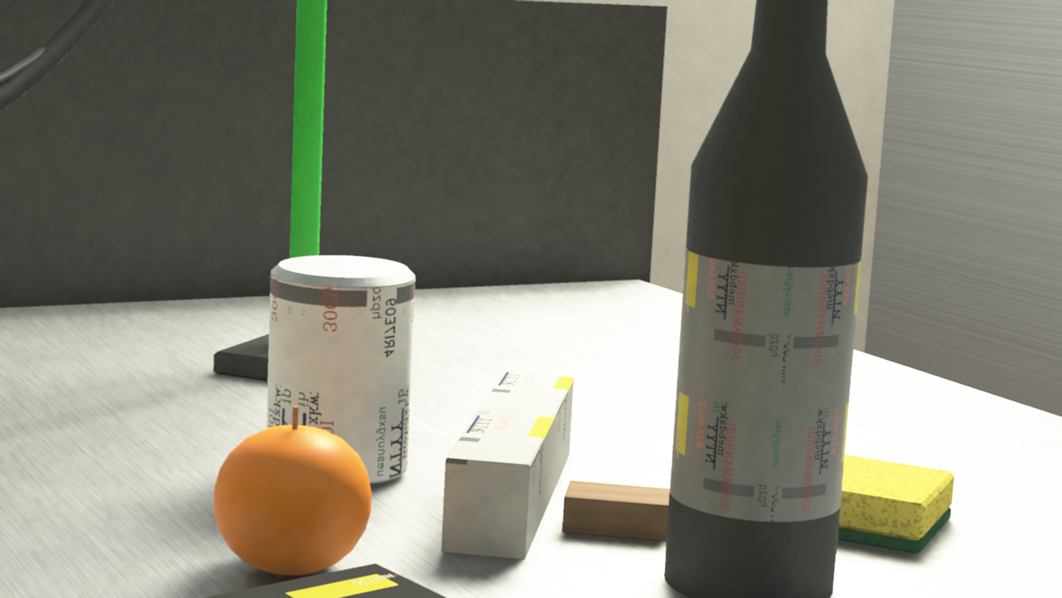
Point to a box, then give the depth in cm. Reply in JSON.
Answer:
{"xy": [507, 467], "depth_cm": 84.7}

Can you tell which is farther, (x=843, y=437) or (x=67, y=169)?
(x=67, y=169)

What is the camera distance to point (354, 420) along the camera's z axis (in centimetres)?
93.9

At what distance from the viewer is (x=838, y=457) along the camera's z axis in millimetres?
809

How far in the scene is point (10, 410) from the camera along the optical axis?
1.07m

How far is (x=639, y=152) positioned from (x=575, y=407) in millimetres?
497

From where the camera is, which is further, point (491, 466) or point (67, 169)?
point (67, 169)

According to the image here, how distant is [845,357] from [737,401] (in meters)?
0.05

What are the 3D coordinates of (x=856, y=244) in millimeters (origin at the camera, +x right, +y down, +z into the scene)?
(138, -23, 793)

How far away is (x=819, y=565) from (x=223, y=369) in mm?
499

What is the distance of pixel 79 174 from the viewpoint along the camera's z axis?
4.505 feet

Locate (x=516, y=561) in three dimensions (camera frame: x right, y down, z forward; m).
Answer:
(-0.006, 0.120, 0.852)

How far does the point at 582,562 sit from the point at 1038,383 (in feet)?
6.07

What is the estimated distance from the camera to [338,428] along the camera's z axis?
0.94m

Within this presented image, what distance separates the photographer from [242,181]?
1436mm

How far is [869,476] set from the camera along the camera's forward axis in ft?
3.07

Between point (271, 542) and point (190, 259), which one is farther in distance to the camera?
point (190, 259)

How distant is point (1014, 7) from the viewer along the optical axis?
2.59 m
